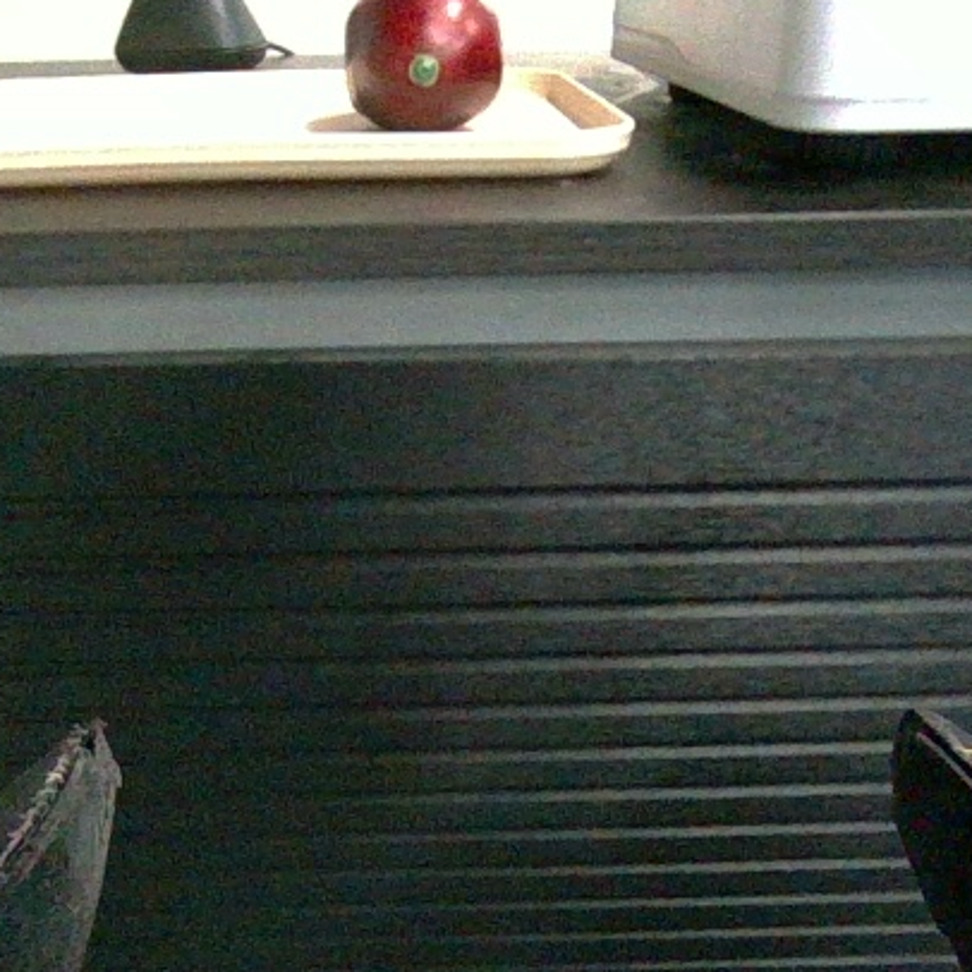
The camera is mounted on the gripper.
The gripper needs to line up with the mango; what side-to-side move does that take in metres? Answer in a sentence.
I'd say 0.003 meters left.
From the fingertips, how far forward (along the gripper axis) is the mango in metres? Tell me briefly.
0.305 meters.
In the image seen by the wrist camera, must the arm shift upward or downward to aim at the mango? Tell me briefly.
Up, toward the mango.
